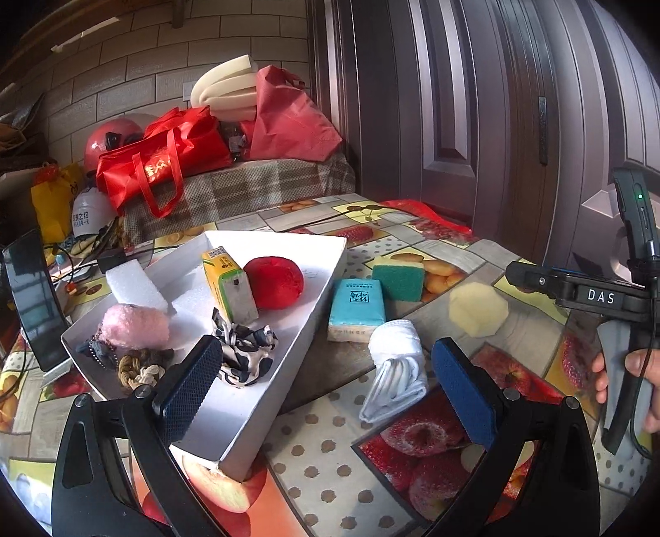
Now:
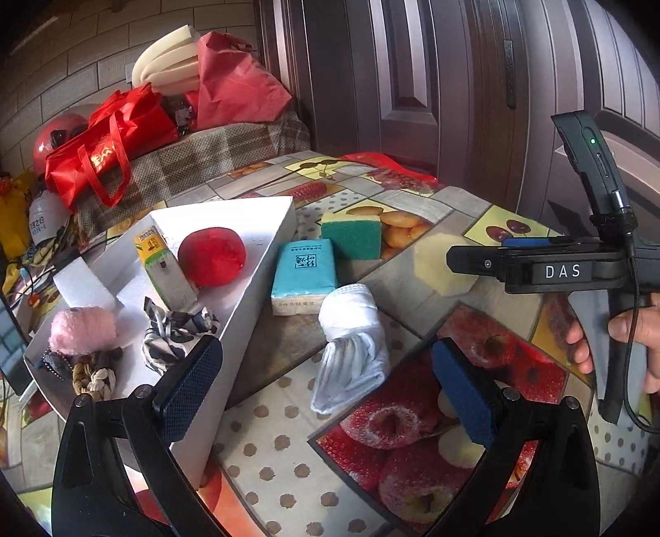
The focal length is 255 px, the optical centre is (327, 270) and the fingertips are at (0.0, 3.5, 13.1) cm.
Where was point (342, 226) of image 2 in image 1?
[391, 270]
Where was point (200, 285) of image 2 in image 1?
[259, 305]
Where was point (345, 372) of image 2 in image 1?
[392, 388]
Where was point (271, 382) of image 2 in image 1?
[322, 395]
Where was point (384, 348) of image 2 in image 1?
[424, 372]
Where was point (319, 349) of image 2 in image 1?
[366, 372]
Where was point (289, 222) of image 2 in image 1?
[342, 261]
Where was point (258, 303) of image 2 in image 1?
[314, 328]
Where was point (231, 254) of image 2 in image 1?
[293, 282]
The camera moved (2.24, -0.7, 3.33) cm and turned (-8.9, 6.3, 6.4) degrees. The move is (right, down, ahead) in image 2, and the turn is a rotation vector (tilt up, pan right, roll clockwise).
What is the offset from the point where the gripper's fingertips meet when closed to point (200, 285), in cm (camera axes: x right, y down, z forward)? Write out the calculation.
Match in image 1: (259, 305)
Lens distortion: too large to triangulate
Estimated depth ≈ 21.9 cm
Right of the camera ≈ -11.9 cm
Down from the camera ≈ 1.4 cm
Offset = (right, down, depth) − fingertips = (-11.9, 1.4, 21.9) − (0.0, 3.5, 13.1) = (-11.9, -2.1, 8.8) cm
Between the fingers? no
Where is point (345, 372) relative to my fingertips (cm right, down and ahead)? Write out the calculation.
Match in image 1: (392, 388)
Lens distortion: too large to triangulate
Estimated depth ≈ 12.5 cm
Right of the camera ≈ 1.0 cm
Down from the camera ≈ 5.3 cm
Offset = (right, down, depth) − fingertips = (1.0, 5.3, 12.5) − (0.0, 3.5, 13.1) = (1.0, 1.8, -0.6) cm
Between the fingers? maybe
